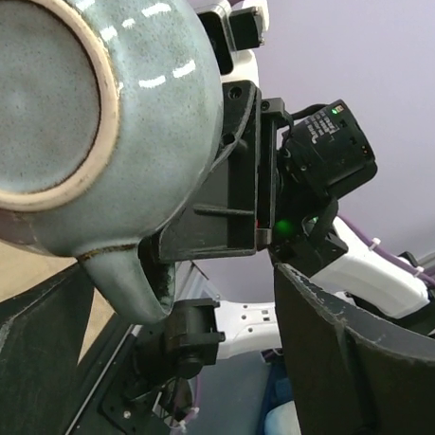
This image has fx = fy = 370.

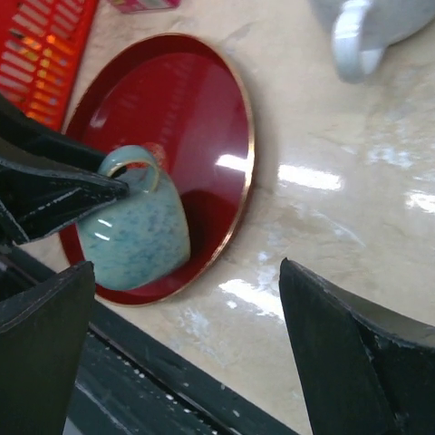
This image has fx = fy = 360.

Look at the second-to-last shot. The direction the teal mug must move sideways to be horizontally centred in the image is right.
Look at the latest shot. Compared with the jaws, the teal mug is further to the left in the image.
